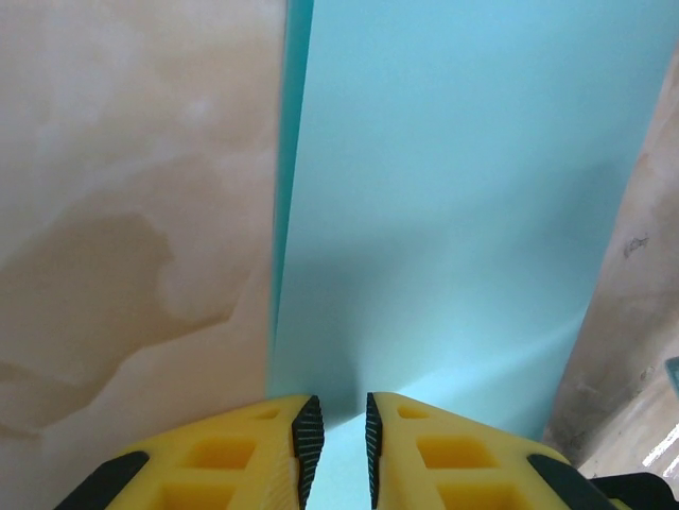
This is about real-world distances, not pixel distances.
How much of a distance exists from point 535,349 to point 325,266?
3.27 inches

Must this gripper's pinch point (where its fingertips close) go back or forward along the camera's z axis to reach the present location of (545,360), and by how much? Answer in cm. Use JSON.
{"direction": "forward", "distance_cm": 4.0}

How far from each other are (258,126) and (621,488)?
145 millimetres

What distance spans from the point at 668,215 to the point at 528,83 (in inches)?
3.65

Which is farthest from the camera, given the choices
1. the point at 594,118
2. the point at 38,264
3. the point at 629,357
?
the point at 629,357

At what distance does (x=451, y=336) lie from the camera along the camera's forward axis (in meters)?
0.108

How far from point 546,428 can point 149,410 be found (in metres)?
0.136

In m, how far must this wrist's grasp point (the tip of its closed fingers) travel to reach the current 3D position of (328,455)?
0.012

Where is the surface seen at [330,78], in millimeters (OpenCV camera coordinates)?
(0, -31, 72)

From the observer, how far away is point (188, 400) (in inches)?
3.02

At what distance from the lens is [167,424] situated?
0.076 m

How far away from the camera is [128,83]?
5.8 centimetres

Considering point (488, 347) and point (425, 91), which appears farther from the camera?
point (488, 347)

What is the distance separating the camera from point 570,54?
9.9cm

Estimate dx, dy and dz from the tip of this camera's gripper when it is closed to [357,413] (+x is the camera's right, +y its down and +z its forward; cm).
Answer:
(0.5, 0.2, 0.4)

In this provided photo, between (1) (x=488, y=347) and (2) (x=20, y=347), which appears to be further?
(1) (x=488, y=347)

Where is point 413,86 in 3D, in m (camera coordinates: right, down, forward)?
(0.016, -0.033, 0.081)

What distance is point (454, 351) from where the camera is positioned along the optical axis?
110 mm

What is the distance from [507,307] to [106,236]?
10.0 cm

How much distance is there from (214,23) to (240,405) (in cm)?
6.7

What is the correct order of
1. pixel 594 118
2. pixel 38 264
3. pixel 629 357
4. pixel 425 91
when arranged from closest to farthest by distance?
pixel 38 264, pixel 425 91, pixel 594 118, pixel 629 357

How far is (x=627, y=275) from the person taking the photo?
144 millimetres

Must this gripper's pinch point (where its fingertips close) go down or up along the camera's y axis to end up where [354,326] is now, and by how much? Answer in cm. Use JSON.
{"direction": "up", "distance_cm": 1.9}

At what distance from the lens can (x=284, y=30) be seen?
0.218ft

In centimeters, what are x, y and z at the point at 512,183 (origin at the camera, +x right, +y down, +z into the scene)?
(4.4, -1.9, 10.2)

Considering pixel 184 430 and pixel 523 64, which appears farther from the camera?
pixel 523 64

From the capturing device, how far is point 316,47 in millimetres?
70
